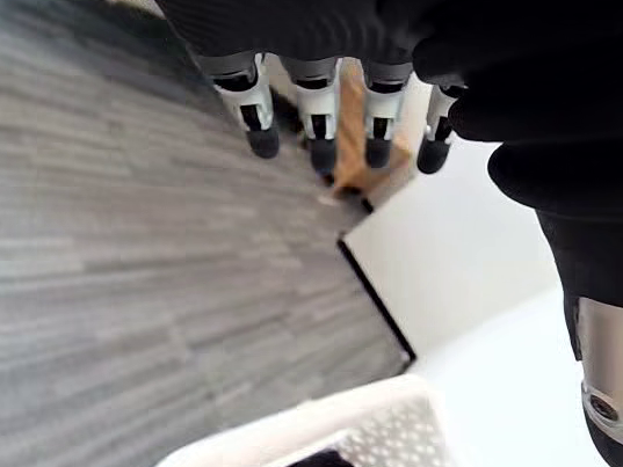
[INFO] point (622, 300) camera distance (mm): 65
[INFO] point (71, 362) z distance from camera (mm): 651
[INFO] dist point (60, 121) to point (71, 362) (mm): 640
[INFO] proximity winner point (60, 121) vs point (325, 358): point (60, 121)
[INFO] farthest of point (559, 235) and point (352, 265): point (352, 265)
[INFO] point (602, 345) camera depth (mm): 76
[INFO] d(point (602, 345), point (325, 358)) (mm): 1123
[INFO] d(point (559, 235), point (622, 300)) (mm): 20
